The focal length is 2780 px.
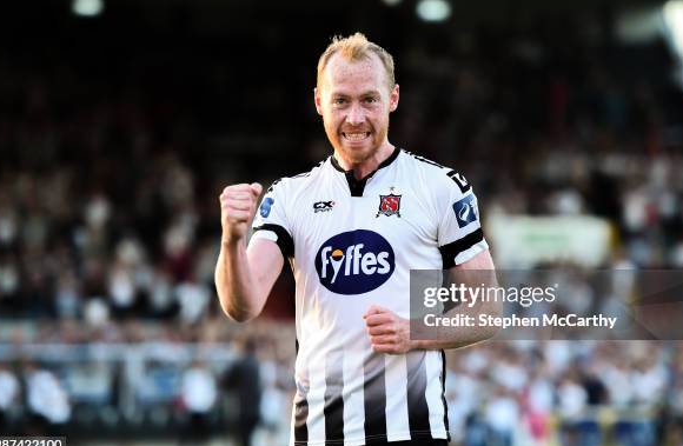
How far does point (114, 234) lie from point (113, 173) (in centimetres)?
288

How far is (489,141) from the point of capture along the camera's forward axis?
1881 inches

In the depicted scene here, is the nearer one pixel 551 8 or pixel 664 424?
pixel 664 424

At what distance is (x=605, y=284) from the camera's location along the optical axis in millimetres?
13990

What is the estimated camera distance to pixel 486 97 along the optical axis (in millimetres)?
49655

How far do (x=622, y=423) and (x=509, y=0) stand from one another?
61.6ft

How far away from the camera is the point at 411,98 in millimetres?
49720

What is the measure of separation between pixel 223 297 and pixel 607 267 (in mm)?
31558

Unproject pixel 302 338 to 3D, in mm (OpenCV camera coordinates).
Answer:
(-136, 399, 9625)

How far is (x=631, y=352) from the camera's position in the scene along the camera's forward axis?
35.6m

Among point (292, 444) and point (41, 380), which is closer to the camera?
point (292, 444)

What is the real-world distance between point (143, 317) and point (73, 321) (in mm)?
1685

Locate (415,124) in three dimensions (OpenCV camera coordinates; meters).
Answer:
(1.28, -1.71, 48.22)

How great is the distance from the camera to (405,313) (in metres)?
9.34

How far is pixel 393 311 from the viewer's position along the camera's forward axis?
9296 millimetres

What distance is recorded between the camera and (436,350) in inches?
372

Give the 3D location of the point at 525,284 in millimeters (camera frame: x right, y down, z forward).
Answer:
(732, 243, 11054)

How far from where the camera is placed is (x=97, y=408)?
106ft

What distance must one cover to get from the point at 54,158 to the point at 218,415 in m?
10.4

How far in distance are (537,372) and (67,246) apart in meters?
7.21

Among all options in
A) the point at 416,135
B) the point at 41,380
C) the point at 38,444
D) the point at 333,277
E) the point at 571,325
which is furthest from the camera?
the point at 416,135

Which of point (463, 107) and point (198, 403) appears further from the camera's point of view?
point (463, 107)

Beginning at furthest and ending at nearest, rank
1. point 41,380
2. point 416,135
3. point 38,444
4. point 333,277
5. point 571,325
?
point 416,135 → point 41,380 → point 38,444 → point 571,325 → point 333,277
